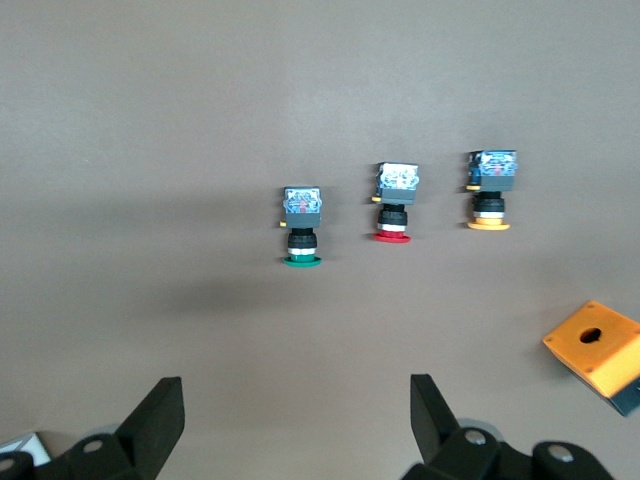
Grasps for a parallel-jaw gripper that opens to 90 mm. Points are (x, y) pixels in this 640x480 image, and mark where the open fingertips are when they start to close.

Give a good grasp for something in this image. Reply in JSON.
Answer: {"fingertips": [[348, 200], [428, 205]]}

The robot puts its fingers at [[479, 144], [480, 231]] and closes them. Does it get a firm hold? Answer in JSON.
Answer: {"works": true}

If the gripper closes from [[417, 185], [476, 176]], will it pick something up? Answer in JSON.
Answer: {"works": false, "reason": "finger_hits_object"}

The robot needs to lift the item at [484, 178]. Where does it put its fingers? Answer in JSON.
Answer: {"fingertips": [[444, 184], [521, 191]]}

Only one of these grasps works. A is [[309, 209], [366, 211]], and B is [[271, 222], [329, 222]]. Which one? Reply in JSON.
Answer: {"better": "B", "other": "finger_hits_object"}

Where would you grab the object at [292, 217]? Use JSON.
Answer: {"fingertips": [[271, 224], [329, 224]]}

